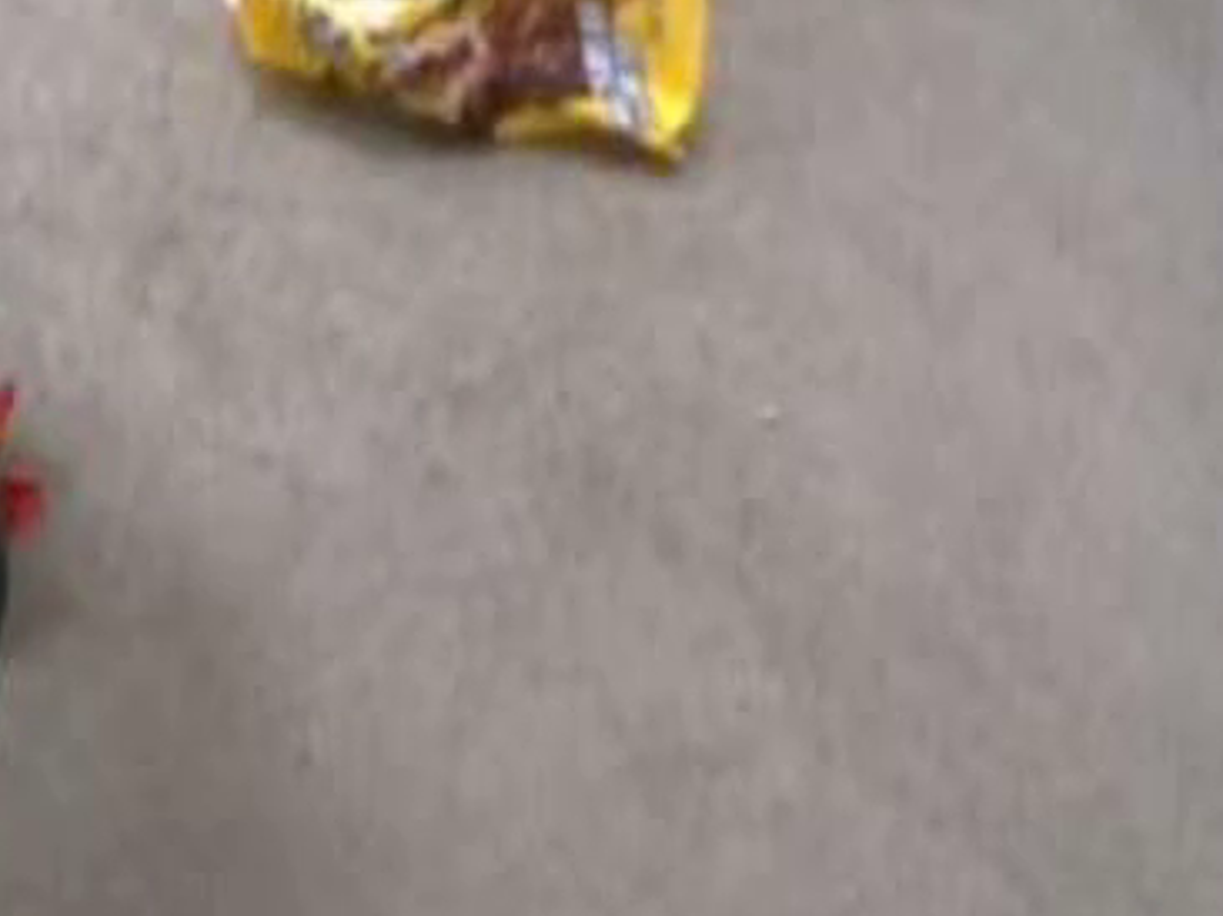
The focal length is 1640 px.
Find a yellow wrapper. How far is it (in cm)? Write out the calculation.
Location: (559, 45)
Edges: (242, 48), (703, 48)
Size in the image = 703 − 242 = 461 px
Physical size ≈ 18.6 cm
Distance = focal length × physical size ÷ size in the image = 1640 × 18.6 ÷ 461 = 66.2 cm
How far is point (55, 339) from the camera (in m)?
0.533
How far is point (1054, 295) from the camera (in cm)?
69.6
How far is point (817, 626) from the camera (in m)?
0.553
